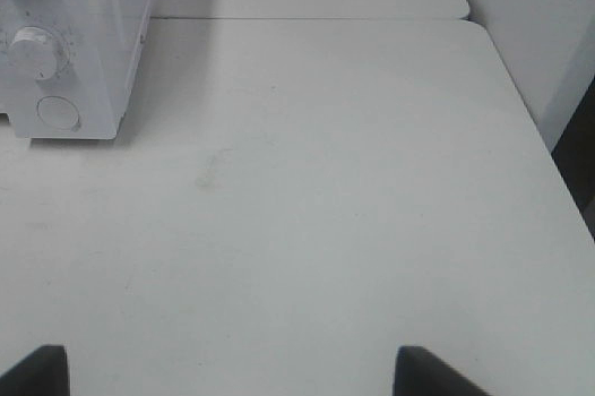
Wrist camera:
The vertical direction in the image that takes the gripper away from the microwave near column 41, row 56 is down.
As seen in the photo, from the gripper the button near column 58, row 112 is off to the left.
Horizontal side of the fingertips where the microwave near column 41, row 56 appears: left
